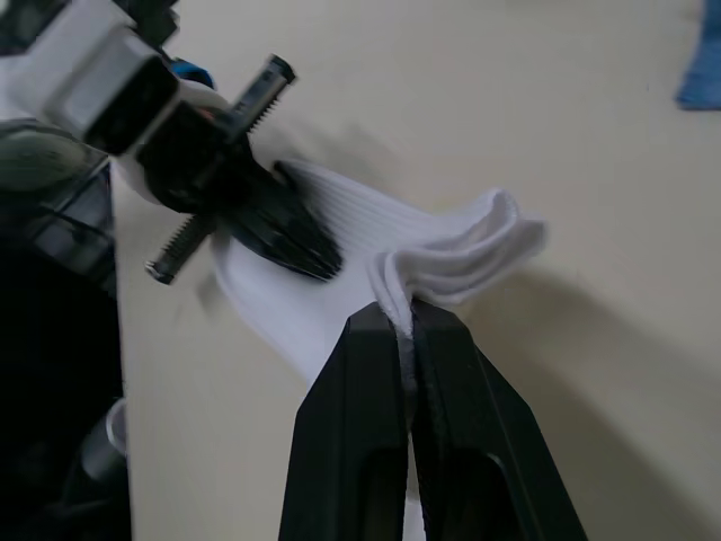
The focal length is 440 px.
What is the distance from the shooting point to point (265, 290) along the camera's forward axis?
0.20 m

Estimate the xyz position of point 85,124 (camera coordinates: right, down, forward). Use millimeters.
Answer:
(-91, -48, 144)

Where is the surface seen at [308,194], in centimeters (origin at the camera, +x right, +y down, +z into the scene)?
(-2.4, -3.5, 20.8)

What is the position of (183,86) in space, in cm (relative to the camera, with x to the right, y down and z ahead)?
(-7.5, -7.8, 18.7)

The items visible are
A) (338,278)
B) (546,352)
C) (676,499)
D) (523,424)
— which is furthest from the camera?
(338,278)

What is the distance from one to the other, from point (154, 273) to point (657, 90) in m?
0.23

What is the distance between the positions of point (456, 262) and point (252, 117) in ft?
0.43

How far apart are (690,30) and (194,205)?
214 millimetres

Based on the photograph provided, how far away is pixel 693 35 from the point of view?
0.16m

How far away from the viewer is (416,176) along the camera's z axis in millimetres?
191

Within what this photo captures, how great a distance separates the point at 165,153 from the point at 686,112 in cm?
19.8

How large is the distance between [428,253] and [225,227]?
126 mm

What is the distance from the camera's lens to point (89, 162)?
29.0 cm

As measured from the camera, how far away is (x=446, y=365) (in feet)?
0.22

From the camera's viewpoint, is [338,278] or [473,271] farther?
[338,278]

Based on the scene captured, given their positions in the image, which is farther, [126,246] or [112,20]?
[126,246]

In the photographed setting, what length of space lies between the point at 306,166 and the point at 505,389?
0.17 m

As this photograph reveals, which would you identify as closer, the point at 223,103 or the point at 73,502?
the point at 223,103

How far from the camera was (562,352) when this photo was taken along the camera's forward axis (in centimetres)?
12.8

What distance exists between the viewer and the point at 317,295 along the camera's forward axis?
0.18m

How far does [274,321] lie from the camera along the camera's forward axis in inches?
7.48

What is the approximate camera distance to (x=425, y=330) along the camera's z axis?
7.4cm

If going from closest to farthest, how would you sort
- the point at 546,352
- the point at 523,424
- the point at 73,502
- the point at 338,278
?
the point at 523,424
the point at 546,352
the point at 338,278
the point at 73,502
